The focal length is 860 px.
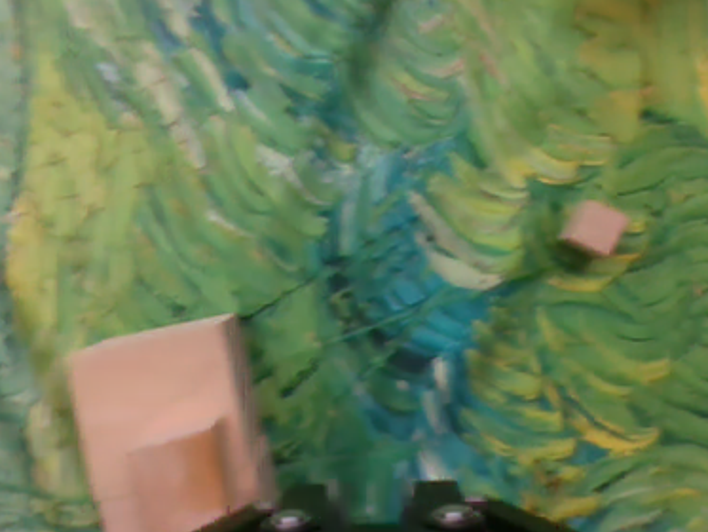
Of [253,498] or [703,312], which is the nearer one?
[253,498]

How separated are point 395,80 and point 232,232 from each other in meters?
0.104

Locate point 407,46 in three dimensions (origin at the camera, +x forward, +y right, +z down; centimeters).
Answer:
(40.1, 2.5, -10.3)

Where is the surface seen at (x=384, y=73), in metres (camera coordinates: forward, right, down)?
(0.401, 0.014, -0.090)

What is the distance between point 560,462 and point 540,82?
18.0cm

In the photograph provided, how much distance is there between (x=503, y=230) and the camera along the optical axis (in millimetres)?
401

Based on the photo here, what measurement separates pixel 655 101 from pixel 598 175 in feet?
0.145

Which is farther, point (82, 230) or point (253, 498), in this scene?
point (82, 230)

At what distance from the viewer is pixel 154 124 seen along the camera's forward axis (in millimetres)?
399

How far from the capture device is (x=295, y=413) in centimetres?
40.4

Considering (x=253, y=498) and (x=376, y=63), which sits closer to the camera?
(x=253, y=498)

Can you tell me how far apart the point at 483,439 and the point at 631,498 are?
7.7 cm

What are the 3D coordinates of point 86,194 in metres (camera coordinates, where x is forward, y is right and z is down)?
(0.399, -0.123, -0.033)

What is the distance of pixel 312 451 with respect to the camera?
1.325ft

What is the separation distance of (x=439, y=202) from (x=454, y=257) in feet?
0.089

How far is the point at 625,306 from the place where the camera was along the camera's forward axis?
15.96 inches

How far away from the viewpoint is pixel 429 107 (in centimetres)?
40.2

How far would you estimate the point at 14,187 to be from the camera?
39.8cm

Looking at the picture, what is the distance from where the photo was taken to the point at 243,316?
0.402m

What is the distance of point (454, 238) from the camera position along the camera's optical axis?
0.403 meters

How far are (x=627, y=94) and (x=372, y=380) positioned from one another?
7.14 inches
